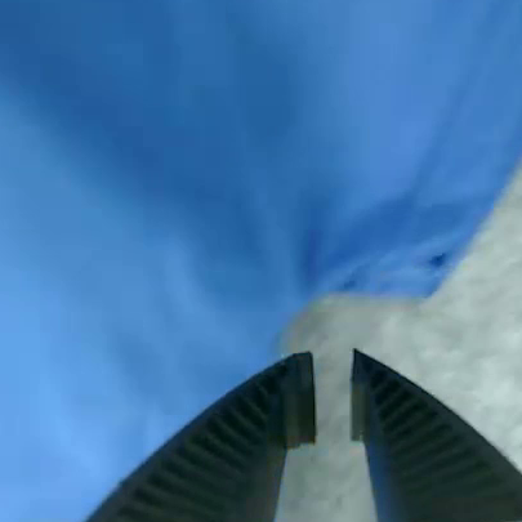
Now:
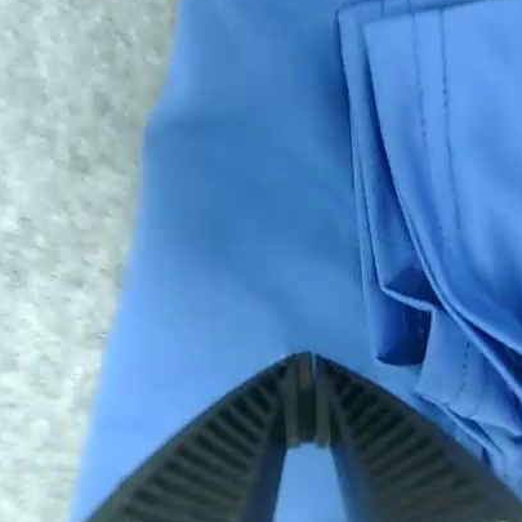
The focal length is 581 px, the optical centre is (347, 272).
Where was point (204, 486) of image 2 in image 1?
on the gripper
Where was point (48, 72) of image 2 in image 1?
out of view
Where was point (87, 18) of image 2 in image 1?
out of view
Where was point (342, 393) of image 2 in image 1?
on the gripper
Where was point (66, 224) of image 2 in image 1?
out of view
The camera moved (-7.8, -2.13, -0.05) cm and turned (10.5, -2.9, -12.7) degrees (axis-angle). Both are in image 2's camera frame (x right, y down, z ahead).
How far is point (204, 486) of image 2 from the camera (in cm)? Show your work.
Same point in image 1: it moves with the camera, so can't triangulate
Depth ≈ 9.1 cm
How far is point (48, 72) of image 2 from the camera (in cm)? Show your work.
Same point in image 1: out of view, so can't triangulate
Depth ≈ 17.1 cm
